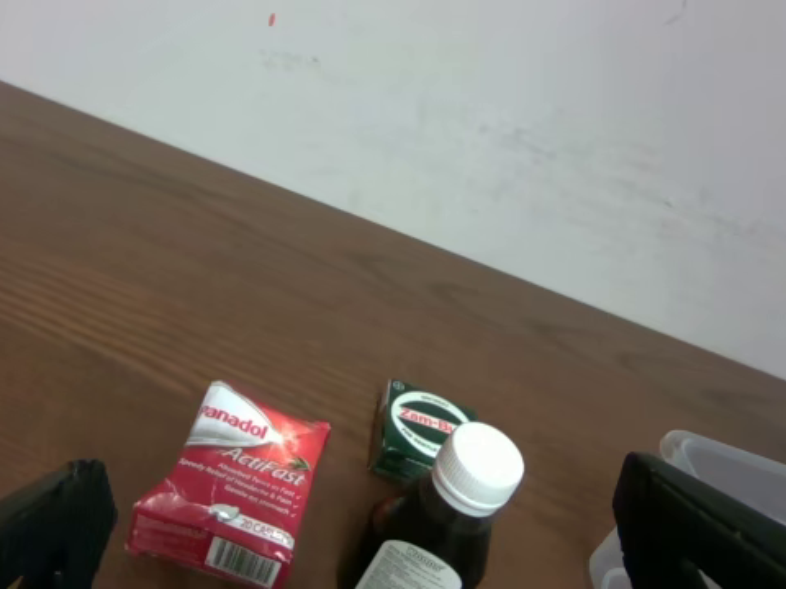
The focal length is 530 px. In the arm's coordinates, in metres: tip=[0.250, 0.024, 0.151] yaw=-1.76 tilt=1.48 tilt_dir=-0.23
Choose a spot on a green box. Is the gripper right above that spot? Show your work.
Green box: at (418, 418)
Going straight down, the gripper lands: below the picture
Error right in the picture ≈ 0.094 m
Error up in the picture ≈ 0.180 m
Picture right, in the arm's axes = (cos(yaw), sin(yaw)) = (cos(-1.76), sin(-1.76)) = (-0.188, -0.982)
Picture up, in the arm's axes = (-sin(yaw), cos(yaw)) = (0.982, -0.188)
Move = error right · picture right + error up · picture up = 0.094 · (-0.188, -0.982) + 0.180 · (0.982, -0.188) = (0.159, -0.126) m
Target = tip + move = (0.250, 0.024) + (0.159, -0.126) = (0.409, -0.102) m
Distance to move = √(0.159² + (-0.126)²) = 0.203 m
Lined up (within 0.02 m)? 0.203 ≥ 0.02, so no
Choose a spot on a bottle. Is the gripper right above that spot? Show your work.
Bottle: at (429, 529)
Going straight down, the gripper lands: below the picture
Error right in the picture ≈ 0.064 m
Error up in the picture ≈ 0.063 m
Picture right, in the arm's axes = (cos(yaw), sin(yaw)) = (cos(-1.76), sin(-1.76)) = (-0.188, -0.982)
Picture up, in the arm's axes = (-sin(yaw), cos(yaw)) = (0.982, -0.188)
Move = error right · picture right + error up · picture up = 0.064 · (-0.188, -0.982) + 0.063 · (0.982, -0.188) = (0.050, -0.075) m
Target = tip + move = (0.250, 0.024) + (0.050, -0.075) = (0.300, -0.051) m
Distance to move = √(0.050² + (-0.075)²) = 0.090 m
Lined up (within 0.02 m)? 0.090 ≥ 0.02, so no
